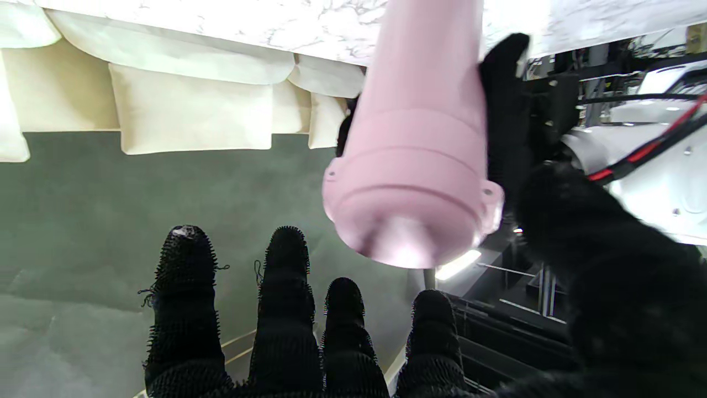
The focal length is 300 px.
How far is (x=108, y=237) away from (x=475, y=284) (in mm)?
3934

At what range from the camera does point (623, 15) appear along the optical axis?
0.50 m

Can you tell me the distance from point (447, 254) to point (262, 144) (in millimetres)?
674

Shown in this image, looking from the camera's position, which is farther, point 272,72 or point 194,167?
point 272,72

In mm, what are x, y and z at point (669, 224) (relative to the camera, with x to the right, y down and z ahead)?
(232, 15, 212)

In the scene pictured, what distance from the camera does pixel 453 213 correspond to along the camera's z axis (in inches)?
4.29

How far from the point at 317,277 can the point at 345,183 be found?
0.83 meters

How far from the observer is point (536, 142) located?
224mm

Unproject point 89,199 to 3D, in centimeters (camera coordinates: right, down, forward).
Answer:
(-41.6, -0.6, 48.4)

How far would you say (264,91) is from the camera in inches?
27.55

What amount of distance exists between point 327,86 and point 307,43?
0.32 m

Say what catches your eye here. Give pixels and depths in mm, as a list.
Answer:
- thermos [414, 166]: 113 mm

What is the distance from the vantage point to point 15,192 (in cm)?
41.3

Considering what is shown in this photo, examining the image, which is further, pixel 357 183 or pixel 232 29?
pixel 232 29

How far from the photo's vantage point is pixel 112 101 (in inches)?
19.60

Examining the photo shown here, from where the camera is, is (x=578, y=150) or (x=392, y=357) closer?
(x=578, y=150)

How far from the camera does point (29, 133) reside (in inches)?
16.66

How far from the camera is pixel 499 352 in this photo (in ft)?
9.55
